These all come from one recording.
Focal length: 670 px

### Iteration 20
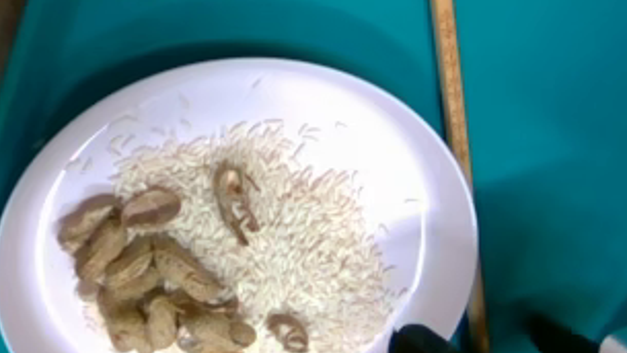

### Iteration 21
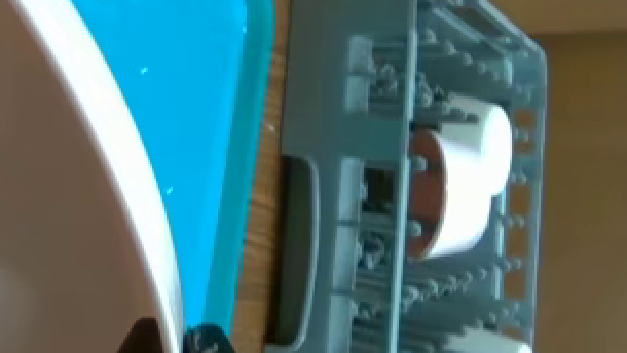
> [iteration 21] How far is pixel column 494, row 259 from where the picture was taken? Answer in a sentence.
Along the camera's viewing axis, pixel column 494, row 259 is 94 centimetres out.
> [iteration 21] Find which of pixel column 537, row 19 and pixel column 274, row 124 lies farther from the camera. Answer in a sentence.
Depth comparison of pixel column 537, row 19 and pixel column 274, row 124: the farther is pixel column 537, row 19.
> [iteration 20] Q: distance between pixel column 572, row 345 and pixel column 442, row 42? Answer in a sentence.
The direct distance between pixel column 572, row 345 and pixel column 442, row 42 works out to 15 centimetres.
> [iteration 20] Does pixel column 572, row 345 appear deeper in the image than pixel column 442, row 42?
Yep.
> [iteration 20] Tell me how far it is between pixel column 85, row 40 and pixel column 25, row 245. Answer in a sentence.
Measured in 3D, the distance from pixel column 85, row 40 to pixel column 25, row 245 is 8 centimetres.
